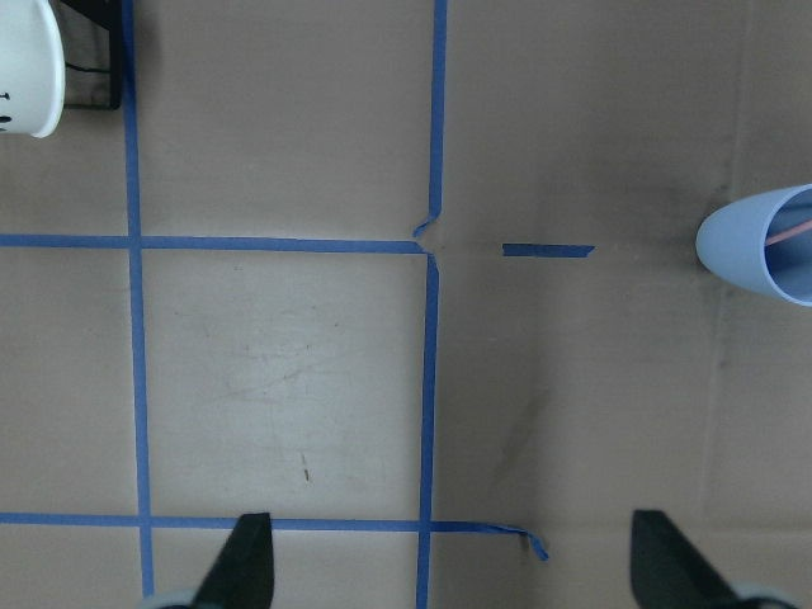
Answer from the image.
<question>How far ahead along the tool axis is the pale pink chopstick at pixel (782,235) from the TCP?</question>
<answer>270 mm</answer>
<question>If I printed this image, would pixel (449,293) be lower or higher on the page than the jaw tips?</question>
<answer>higher</answer>
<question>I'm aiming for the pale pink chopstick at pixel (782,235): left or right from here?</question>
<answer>right</answer>
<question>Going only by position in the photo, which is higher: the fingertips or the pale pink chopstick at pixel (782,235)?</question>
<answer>the pale pink chopstick at pixel (782,235)</answer>
